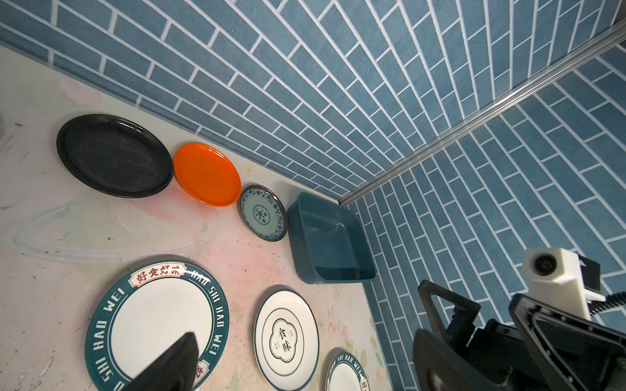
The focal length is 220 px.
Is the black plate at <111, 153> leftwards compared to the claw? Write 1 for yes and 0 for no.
1
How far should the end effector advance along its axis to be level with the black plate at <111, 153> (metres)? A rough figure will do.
0.31 metres
